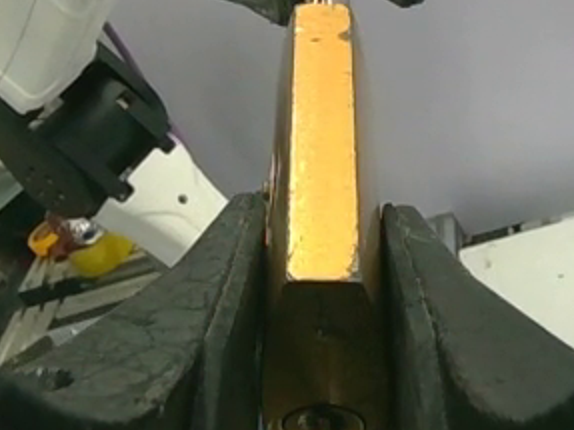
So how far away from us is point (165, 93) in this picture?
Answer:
84.8 centimeters
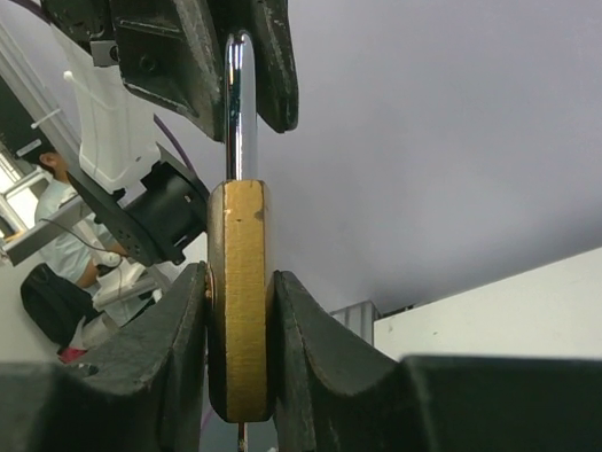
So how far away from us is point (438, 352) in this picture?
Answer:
70.1 centimeters
